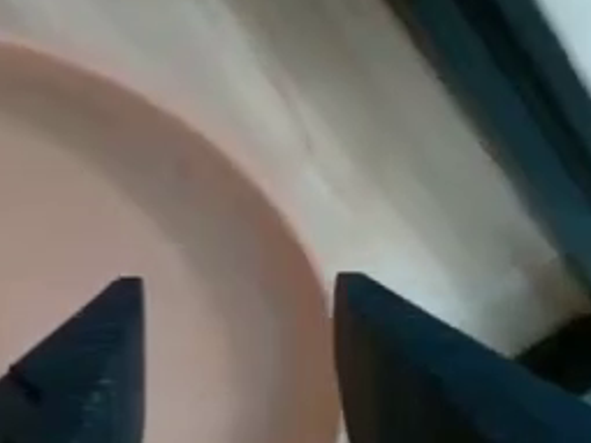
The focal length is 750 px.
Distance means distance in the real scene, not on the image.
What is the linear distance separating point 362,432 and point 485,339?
11.7cm

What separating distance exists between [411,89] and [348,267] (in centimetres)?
4.5

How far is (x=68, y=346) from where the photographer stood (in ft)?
0.259

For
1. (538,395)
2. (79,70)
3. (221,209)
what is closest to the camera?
(538,395)

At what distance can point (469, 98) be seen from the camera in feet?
0.516

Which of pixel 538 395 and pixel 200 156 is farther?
pixel 200 156

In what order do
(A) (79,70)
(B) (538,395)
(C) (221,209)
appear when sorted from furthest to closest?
(C) (221,209) > (A) (79,70) > (B) (538,395)

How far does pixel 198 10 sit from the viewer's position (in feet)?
0.491

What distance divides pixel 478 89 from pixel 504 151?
1.8 cm

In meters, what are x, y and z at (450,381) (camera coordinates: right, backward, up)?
(0.015, -0.077, -0.015)

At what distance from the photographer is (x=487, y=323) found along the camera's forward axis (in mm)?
204

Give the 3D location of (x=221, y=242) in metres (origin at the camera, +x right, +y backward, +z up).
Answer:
(-0.017, -0.173, -0.005)

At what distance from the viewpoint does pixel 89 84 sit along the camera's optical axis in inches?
5.84

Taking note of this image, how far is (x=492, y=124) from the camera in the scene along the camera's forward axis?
0.159 m

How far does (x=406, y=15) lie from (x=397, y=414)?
3.45 inches

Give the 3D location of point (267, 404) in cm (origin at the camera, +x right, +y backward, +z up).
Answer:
(-0.8, -19.5, -4.6)

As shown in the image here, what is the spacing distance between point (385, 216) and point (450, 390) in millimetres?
109

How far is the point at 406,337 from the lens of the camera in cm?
8.8

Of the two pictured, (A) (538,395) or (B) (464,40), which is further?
(B) (464,40)

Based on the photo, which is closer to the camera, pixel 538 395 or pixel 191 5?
pixel 538 395

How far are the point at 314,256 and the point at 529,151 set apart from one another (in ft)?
0.169

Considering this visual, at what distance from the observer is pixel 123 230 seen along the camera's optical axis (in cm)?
16.7

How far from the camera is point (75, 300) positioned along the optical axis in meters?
0.173
